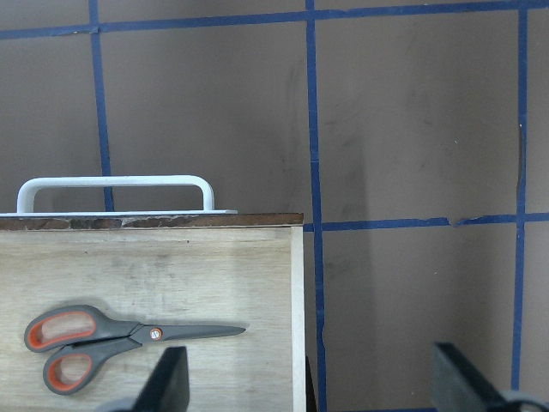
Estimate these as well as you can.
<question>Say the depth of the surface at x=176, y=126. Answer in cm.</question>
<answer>Looks like 46 centimetres.</answer>
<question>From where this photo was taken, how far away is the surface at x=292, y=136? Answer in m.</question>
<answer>0.46 metres, roughly.</answer>
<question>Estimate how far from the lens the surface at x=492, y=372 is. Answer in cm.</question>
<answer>49 centimetres, roughly.</answer>
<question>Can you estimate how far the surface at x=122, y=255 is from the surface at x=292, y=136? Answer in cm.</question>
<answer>About 22 centimetres, straight-line.</answer>
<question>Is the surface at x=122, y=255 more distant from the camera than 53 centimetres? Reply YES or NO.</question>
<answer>NO</answer>
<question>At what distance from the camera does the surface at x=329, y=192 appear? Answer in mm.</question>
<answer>It's 466 millimetres away.</answer>
